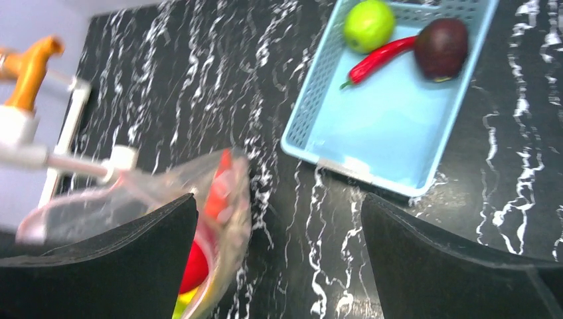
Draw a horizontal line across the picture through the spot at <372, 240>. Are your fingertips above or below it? above
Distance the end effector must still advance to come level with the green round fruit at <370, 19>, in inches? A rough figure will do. 14 inches
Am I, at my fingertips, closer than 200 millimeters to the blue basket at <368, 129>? no
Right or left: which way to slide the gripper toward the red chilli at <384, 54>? right
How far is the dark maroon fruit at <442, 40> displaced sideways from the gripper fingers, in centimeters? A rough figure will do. 23 centimeters to the right
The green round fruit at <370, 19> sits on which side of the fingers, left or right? right
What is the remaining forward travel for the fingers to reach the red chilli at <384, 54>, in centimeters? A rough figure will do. 35 centimeters
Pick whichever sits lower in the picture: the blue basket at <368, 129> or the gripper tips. the gripper tips
